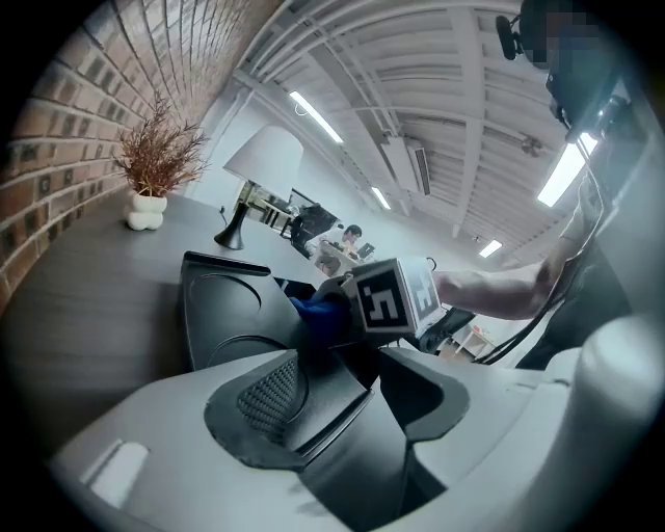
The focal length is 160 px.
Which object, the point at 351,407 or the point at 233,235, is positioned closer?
the point at 351,407

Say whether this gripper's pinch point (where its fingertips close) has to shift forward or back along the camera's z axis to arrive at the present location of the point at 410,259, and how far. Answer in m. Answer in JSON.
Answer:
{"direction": "forward", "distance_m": 0.029}

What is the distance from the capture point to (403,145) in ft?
6.241

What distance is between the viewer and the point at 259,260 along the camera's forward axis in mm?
457

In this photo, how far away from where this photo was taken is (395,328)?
129 millimetres

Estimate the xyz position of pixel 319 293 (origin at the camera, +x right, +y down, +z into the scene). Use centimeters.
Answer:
(-2.7, 4.2, 25.0)

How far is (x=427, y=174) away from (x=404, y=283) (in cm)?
315.8

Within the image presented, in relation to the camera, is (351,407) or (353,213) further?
(353,213)

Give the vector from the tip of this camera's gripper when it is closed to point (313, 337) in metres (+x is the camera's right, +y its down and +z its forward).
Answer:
(-0.036, 0.031, 0.069)

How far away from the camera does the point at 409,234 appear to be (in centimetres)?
410.2

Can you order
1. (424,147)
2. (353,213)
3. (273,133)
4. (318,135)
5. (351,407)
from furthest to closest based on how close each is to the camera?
1. (353,213)
2. (318,135)
3. (424,147)
4. (273,133)
5. (351,407)

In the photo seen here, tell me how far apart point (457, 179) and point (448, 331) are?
2539 millimetres

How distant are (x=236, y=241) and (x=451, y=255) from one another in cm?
464.8

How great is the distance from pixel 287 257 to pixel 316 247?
51.96 inches

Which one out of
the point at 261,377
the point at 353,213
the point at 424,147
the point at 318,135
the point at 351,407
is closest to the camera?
the point at 261,377

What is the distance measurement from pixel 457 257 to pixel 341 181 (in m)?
3.773

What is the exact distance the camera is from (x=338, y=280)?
0.226 m

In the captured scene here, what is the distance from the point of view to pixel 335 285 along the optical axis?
0.751ft

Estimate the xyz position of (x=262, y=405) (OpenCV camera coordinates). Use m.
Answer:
(-0.037, 0.070, 0.059)

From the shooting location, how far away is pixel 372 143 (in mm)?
2277

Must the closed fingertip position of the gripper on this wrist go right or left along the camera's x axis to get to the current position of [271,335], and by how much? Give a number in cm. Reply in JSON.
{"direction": "left", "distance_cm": 7.5}

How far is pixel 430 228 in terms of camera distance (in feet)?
12.803

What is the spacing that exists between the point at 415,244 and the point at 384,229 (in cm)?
95.7

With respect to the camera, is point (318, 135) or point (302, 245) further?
point (318, 135)

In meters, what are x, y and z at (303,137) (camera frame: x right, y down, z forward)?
(-0.662, -2.656, 2.620)

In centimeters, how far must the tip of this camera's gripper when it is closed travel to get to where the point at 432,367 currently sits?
6.3

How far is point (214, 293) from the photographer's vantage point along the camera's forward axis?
14.8cm
